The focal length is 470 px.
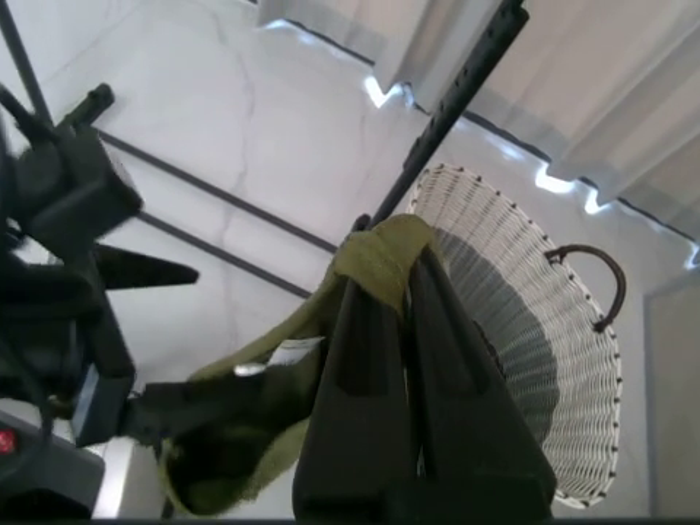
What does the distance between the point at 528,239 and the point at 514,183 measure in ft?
2.376

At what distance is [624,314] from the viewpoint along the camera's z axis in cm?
136.4

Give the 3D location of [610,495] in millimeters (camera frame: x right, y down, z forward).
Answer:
(609, 545, 1102)

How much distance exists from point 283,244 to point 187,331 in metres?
0.302

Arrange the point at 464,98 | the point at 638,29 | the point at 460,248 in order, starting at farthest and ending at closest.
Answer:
the point at 638,29
the point at 460,248
the point at 464,98

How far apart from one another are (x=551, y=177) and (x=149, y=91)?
1207 mm

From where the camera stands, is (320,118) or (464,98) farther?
(320,118)

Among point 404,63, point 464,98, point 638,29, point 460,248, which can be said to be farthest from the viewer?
point 404,63

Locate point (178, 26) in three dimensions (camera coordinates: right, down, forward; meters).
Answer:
(-0.490, -0.672, 1.355)

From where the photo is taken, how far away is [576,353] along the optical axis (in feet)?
2.598

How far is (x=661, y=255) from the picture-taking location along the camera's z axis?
4.964 feet

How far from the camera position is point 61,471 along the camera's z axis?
63.8 cm

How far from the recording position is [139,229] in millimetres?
1058

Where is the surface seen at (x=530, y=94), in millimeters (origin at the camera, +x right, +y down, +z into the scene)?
(530, -497, 1400)

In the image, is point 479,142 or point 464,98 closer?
point 464,98

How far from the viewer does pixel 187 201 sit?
112.4cm

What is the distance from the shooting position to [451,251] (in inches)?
37.05

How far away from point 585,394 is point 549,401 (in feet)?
0.301

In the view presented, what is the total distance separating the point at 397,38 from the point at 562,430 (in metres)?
1.094

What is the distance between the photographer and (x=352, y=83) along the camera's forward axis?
1453 mm

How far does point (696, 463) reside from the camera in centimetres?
107.0

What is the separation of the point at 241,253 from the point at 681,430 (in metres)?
1.135

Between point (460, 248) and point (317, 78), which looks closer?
point (460, 248)
